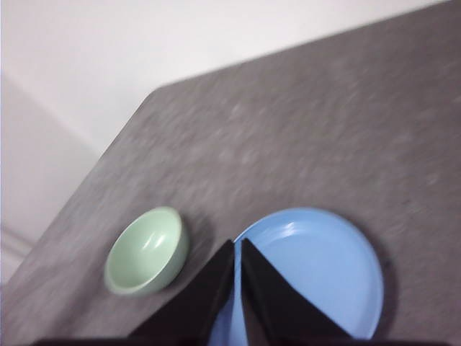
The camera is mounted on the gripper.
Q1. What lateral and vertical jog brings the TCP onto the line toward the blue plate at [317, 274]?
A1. Shift 9 centimetres right and 17 centimetres down.

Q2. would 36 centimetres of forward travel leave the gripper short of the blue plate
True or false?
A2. False.

